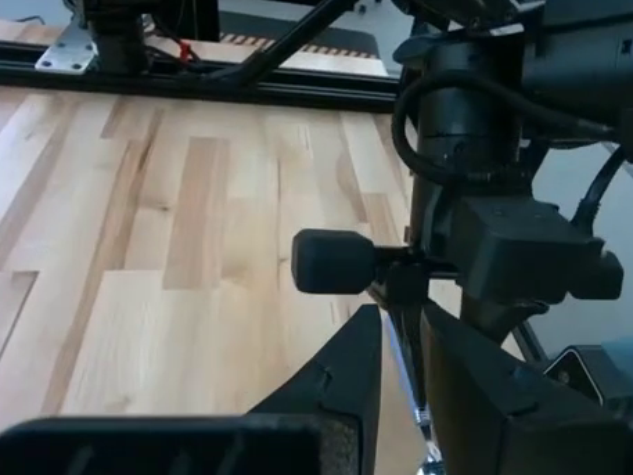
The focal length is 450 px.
- For the point at (146,321) and the point at (122,92), which is farther from the camera?
= point at (122,92)
- For the point at (403,353) and the point at (513,213), which is farther from the camera?
= point at (403,353)
- For the point at (471,78) and the point at (157,212), which is farther from the camera?
= point at (157,212)
- What distance is the point at (165,364) from the camera at? Use millimetres. Digits only.
= 308
- Please compute the straight-line distance between the point at (122,92) and the point at (146,321). Use millimetres. Digits only.
= 338
